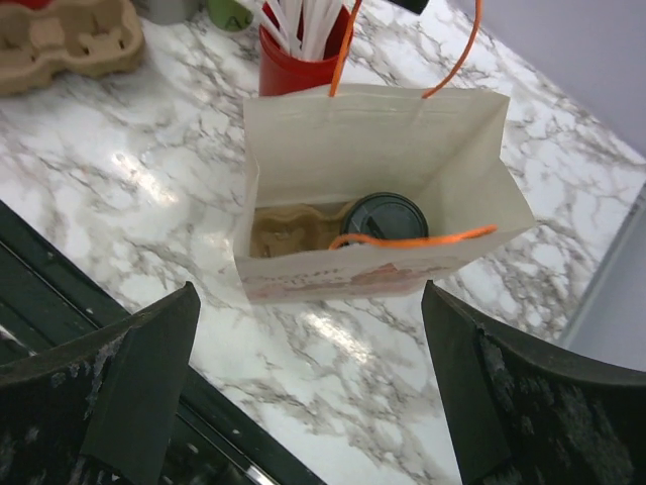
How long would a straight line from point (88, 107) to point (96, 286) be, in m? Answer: 0.244 metres
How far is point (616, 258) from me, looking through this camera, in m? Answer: 0.623 metres
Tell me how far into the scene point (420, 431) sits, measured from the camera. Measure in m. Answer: 0.494 metres
